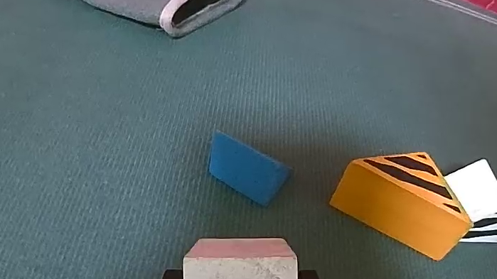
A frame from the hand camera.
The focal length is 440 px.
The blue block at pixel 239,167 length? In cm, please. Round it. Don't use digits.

three centimetres

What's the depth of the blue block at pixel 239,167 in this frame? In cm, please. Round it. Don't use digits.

eighteen centimetres

